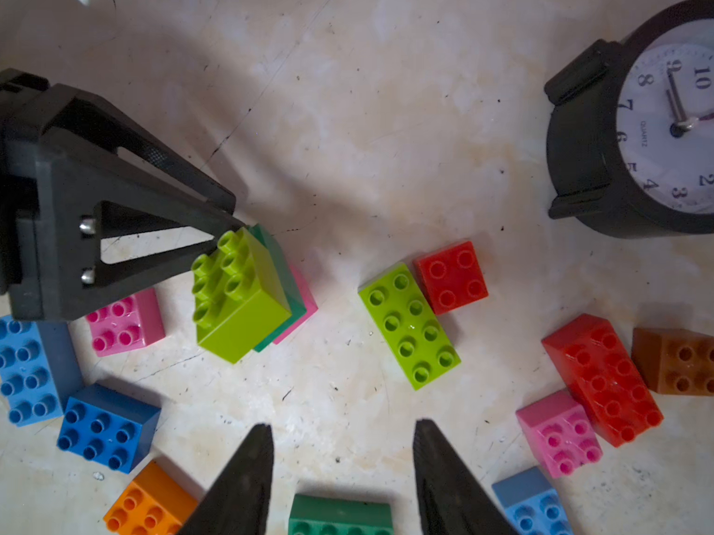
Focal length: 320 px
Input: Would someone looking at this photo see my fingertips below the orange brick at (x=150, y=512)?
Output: No.
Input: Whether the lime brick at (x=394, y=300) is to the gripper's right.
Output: Yes.
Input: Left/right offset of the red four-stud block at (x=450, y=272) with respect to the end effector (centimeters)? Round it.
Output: 6 centimeters right.
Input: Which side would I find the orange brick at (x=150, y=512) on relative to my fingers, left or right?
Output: Left.
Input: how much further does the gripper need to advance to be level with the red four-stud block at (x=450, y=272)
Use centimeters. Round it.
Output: 10 centimeters.
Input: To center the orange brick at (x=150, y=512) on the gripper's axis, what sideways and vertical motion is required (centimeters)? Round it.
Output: 12 centimeters left / 12 centimeters down.
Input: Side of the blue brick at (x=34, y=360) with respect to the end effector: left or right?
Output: Left.
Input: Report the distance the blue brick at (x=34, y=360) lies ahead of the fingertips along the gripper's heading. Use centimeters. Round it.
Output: 8 centimeters.
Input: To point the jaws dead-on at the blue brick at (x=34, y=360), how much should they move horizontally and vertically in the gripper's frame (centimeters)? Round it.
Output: 19 centimeters left / 4 centimeters down.
